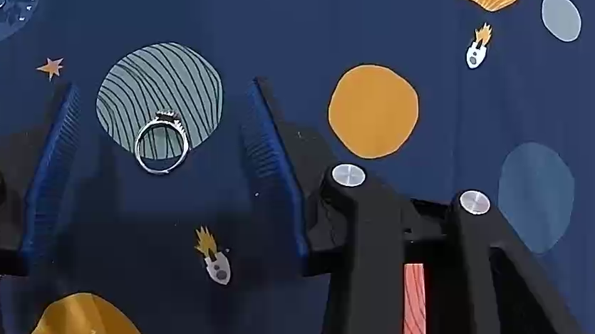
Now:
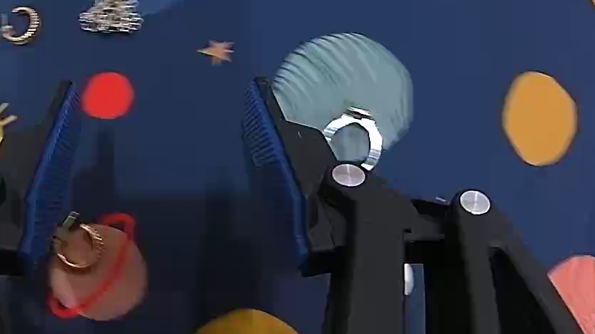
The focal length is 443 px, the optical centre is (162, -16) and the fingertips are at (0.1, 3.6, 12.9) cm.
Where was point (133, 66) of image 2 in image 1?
out of view
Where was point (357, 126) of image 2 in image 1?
[168, 127]
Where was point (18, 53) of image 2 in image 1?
out of view
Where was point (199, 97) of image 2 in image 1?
[36, 109]
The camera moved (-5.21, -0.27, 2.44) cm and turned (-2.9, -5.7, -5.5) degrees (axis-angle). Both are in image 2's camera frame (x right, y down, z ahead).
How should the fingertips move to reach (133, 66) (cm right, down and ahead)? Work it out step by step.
Same point in image 1: out of view, so can't triangulate
Estimated depth ≈ 16.8 cm
Right of the camera = (x - centre x) · depth / focal length = (133 - 162) · 16.8 / 443 = -1.1 cm
Down from the camera = (y - centre y) · depth / focal length = (66 - (-16)) · 16.8 / 443 = 3.1 cm
Offset = (right, down, depth) - fingertips = (-1.1, 3.1, 16.8) - (0.1, 3.6, 12.9) = (-1.2, -0.5, 3.9) cm
Is that point where the fingertips would close? no
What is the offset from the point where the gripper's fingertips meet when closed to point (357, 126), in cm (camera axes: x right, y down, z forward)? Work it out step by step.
Same point in image 1: (168, 127)
Lens distortion: too large to triangulate
Estimated depth ≈ 13.4 cm
Right of the camera ≈ 6.6 cm
Down from the camera ≈ 4.8 cm
Offset = (right, down, depth) - fingertips = (6.6, 4.8, 13.4) - (0.1, 3.6, 12.9) = (6.5, 1.2, 0.5) cm
Is that point where the fingertips would close? no
